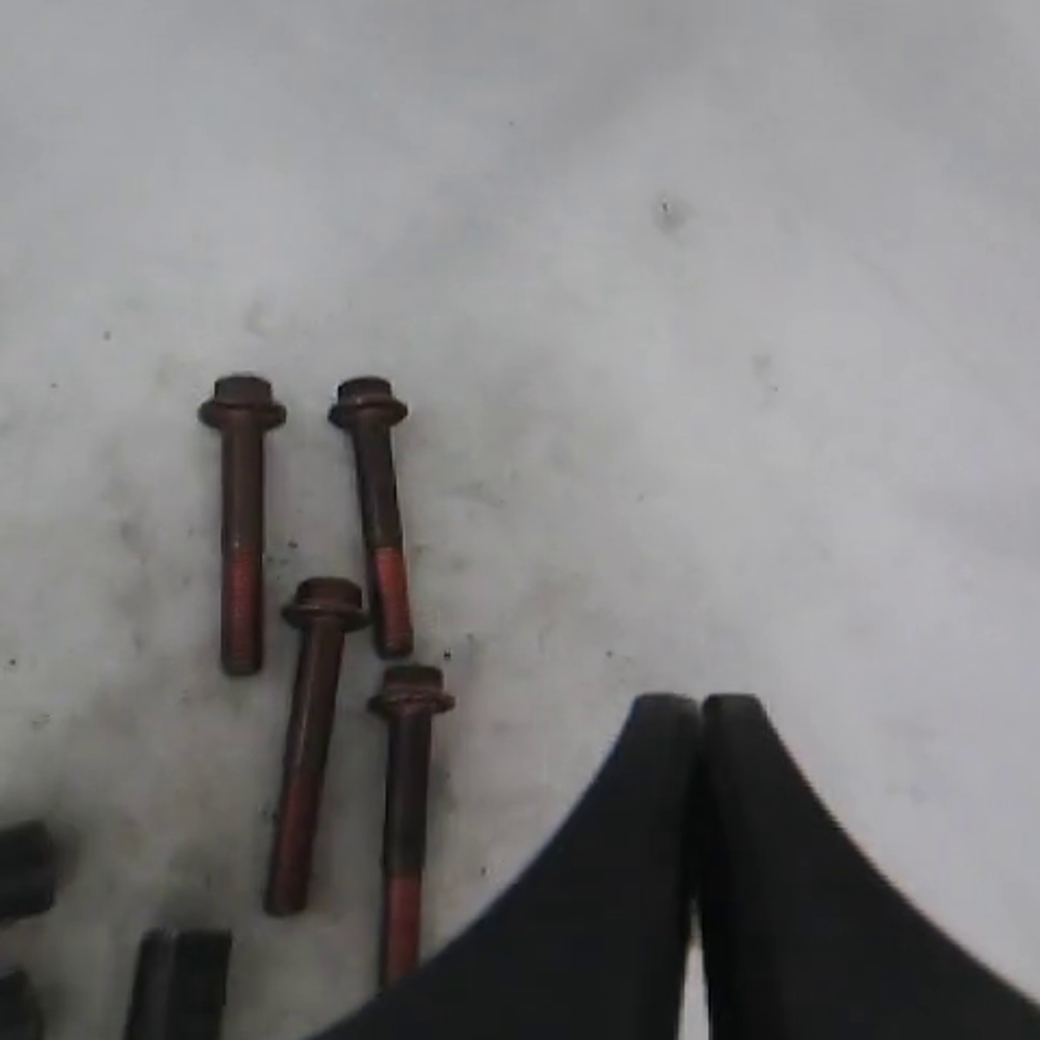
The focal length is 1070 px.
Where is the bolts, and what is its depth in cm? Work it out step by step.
Location: (241, 531)
Edge pixels: (242, 375), (242, 677)
Span in the image = 677 − 375 = 302 px
Actual span ≈ 7.6 cm
Depth = focal length × actual span / span in the image = 1070 × 7.6 / 302 = 26.9 cm
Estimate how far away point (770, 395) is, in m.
0.36
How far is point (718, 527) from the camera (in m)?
0.33
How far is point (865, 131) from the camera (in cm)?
44.5
